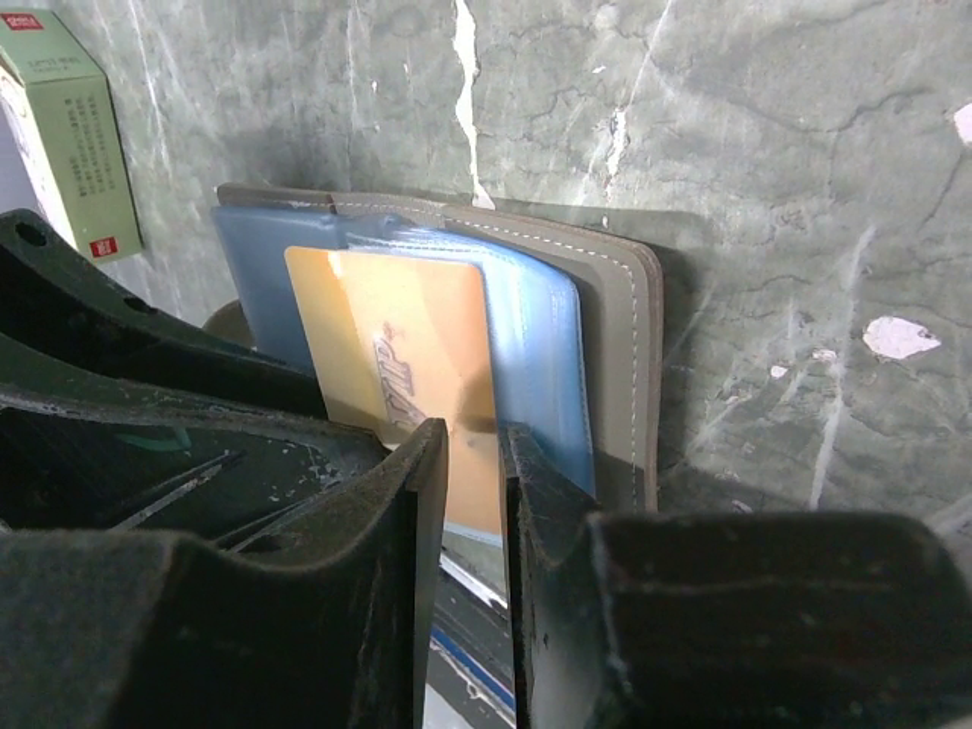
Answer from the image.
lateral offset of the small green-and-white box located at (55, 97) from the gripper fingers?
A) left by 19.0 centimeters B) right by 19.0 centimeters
A
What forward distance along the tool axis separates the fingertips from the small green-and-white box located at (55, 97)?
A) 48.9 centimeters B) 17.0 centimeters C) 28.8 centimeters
B
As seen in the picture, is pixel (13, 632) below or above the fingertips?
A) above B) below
B
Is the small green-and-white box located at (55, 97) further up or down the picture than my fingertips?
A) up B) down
A
